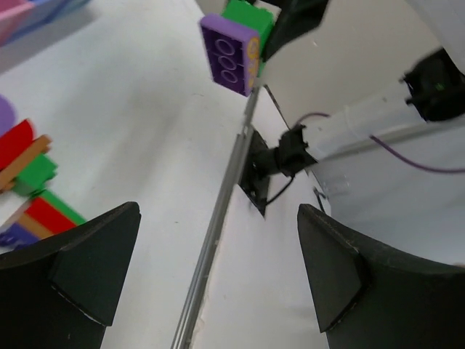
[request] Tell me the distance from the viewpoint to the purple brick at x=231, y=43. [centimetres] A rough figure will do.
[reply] It's roughly 17 centimetres from the lens.
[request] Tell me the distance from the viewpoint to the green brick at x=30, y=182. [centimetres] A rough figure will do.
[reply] It's roughly 25 centimetres from the lens.
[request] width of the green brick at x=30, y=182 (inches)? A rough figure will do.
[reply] The green brick at x=30, y=182: about 1 inch.
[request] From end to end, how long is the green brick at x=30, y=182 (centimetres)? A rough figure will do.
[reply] Maybe 4 centimetres.
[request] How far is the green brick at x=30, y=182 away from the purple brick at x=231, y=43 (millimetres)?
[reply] Roughly 208 millimetres in a straight line.
